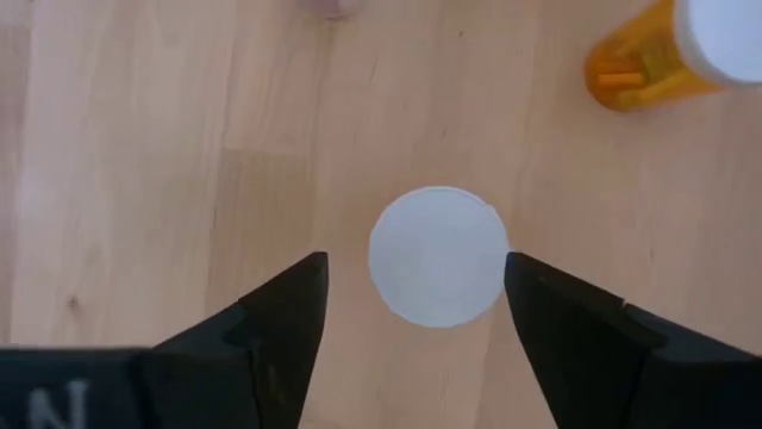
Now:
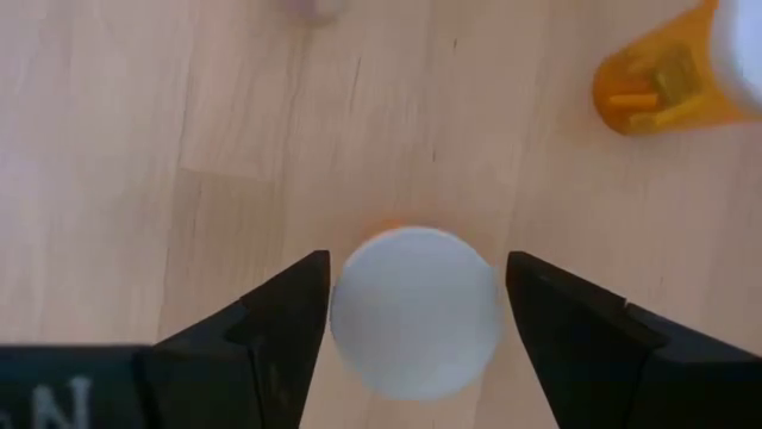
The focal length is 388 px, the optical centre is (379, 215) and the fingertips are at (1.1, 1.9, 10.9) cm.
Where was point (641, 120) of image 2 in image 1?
[629, 96]
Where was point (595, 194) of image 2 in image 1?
[590, 165]
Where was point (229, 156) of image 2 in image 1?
[265, 136]
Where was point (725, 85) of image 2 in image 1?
[693, 61]
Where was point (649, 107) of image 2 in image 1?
[635, 84]
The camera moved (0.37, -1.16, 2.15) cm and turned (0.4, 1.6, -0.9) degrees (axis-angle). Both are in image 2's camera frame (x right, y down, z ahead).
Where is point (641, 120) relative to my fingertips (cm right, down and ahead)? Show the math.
Same point in image 1: (629, 96)
Lens distortion: small
With the camera's turn undone = (629, 96) rotated by (-0.4, -1.6, 0.9) degrees = (615, 105)
Disparity in x = 615 − 641 = -26 px
Pixels from centre = 615 − 379 = 236 px
Depth = (focal length × move right − pixels from centre × move ahead) ÷ disparity = (388 × 0.37 − 236 × 2.15) ÷ (-26) = (143.56 − 507.4) ÷ (-26) = -363.84 ÷ (-26) = 14.0 cm
Right of the camera ≈ 9.6 cm
Down from the camera ≈ -3.5 cm
From the fingertips = (right, down, depth) − fingertips = (9.6, -3.5, 14.0) − (1.1, 1.9, 10.9) = (8.5, -5.4, 3.1) cm
Between the fingers? no
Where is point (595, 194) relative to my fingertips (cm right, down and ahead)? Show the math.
Same point in image 1: (590, 165)
Lens distortion: small
With the camera's turn undone = (590, 165) rotated by (-0.4, -1.6, 0.9) degrees = (577, 172)
Disparity in y = 172 − 194 = -22 px
Pixels from centre = 172 − 215 = -43 px
Depth = (focal length × move down − pixels from centre × move ahead) ÷ disparity = (388 × (-1.16) − (-43) × 2.15) ÷ (-22) = (-450.08 − (-92.45)) ÷ (-22) = -357.63 ÷ (-22) = 16.3 cm
Right of the camera = (x − centre x) × depth ÷ focal length = (595 − 379) × 16.3 ÷ 388 = 9.1 cm
Down from the camera = (y − centre y) × depth ÷ focal length = (194 − 215) × 16.3 ÷ 388 = -0.9 cm
From the fingertips = (right, down, depth) − fingertips = (9.1, -0.9, 16.3) − (1.1, 1.9, 10.9) = (8.0, -2.8, 5.4) cm
Between the fingers? no
